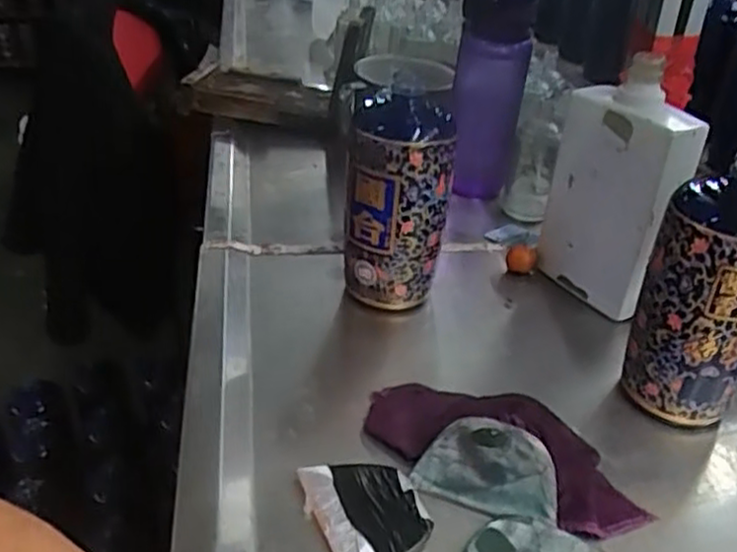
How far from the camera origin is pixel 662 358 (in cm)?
47.7

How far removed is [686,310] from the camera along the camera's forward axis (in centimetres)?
45.4

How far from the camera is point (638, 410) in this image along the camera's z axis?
0.515 meters

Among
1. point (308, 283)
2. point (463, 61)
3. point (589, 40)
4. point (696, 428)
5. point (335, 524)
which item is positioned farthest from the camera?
point (589, 40)

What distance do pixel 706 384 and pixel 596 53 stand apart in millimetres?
828

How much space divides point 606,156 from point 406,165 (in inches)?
6.64

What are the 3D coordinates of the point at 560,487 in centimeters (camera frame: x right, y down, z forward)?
(11.7, 12.8, 43.6)

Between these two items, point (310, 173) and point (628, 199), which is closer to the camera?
point (628, 199)

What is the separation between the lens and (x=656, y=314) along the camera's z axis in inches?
18.51

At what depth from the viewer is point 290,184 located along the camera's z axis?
0.829m

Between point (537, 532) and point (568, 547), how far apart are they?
0.062 ft

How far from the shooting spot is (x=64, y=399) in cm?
109.8

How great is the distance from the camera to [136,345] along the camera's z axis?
3.893 ft

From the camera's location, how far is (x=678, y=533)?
0.431 m

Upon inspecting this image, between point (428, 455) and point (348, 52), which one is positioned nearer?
point (428, 455)

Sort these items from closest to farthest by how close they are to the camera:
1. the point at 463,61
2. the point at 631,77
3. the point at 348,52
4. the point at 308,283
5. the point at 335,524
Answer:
the point at 335,524
the point at 631,77
the point at 308,283
the point at 463,61
the point at 348,52

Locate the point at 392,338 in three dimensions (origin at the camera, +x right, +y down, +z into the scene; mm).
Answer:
(20, 53, 610)

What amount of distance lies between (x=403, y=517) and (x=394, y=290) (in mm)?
219

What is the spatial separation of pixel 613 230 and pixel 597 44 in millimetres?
673

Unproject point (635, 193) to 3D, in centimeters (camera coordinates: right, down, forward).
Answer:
(21.1, -6.5, 56.7)

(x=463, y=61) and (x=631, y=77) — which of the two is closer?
(x=631, y=77)

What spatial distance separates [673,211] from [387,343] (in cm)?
25.5

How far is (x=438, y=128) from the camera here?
54.1 cm
